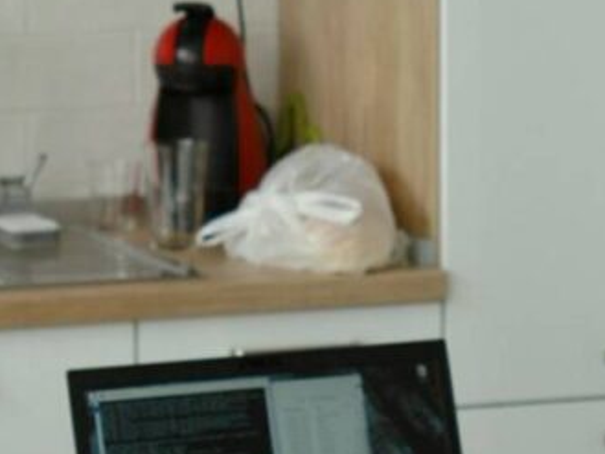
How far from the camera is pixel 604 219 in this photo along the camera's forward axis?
436 cm

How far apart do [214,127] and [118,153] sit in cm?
25

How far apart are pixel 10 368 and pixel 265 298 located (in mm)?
374

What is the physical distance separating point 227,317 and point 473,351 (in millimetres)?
388

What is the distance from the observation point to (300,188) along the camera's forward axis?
434cm

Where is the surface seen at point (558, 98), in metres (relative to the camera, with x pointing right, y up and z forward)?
(0.37, 0.19, 4.31)

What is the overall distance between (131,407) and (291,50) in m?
2.08

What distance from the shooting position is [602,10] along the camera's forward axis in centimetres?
432

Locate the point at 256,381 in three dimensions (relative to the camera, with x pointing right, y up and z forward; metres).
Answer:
(-0.04, -0.15, 2.78)

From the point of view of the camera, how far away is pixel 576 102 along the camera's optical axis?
4.32 meters

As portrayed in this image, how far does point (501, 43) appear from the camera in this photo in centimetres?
428

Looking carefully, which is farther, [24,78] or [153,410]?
[24,78]

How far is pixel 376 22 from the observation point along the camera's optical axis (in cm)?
442

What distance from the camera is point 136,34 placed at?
4.69 m

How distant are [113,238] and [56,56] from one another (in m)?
0.32

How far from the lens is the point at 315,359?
2.79 metres

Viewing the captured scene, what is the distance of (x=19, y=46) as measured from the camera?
15.2ft

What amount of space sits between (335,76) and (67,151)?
451 millimetres

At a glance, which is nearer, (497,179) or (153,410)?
(153,410)

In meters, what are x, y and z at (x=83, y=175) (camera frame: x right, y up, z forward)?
(-0.35, 0.08, 4.69)

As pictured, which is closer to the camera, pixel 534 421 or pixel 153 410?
pixel 153 410
